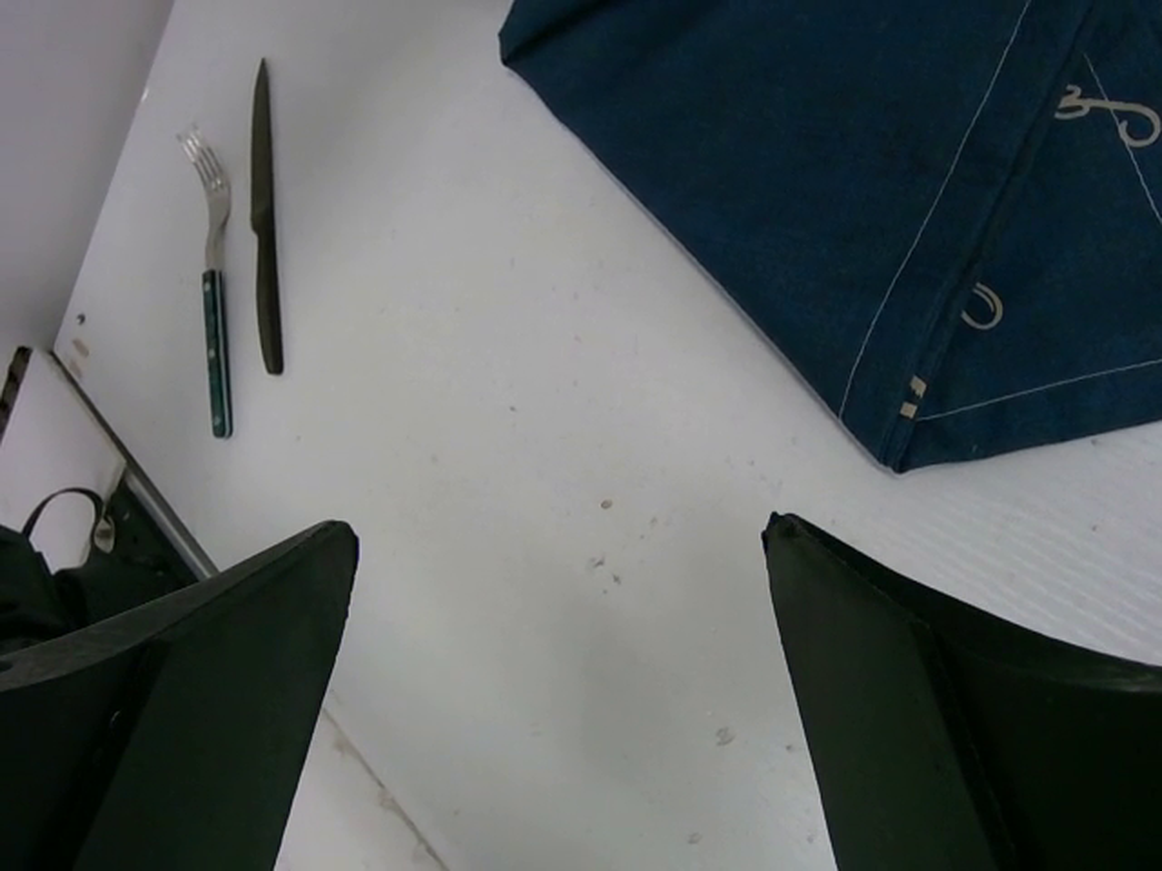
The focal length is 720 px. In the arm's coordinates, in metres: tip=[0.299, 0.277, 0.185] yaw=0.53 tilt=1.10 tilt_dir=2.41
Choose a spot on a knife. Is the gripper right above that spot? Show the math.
Knife: pixel (260, 126)
Going straight down, the gripper lands at: (779, 536)
Error right in the picture ≈ -0.325 m
Error up in the picture ≈ 0.276 m
Picture right, in the arm's axes = (cos(yaw), sin(yaw)) = (cos(0.53), sin(0.53)) = (0.863, 0.506)
Picture up, in the arm's axes = (-sin(yaw), cos(yaw)) = (-0.506, 0.863)
Move = error right * picture right + error up * picture up = -0.325 * (0.863, 0.506) + 0.276 * (-0.506, 0.863) = (-0.420, 0.074) m
New position = tip + move = (0.299, 0.277) + (-0.420, 0.074) = (-0.121, 0.351) m
Distance to move = sqrt((-0.420)^2 + 0.074^2) = 0.426 m
Lined up (within 0.02 m)? 0.426 >= 0.02, so no
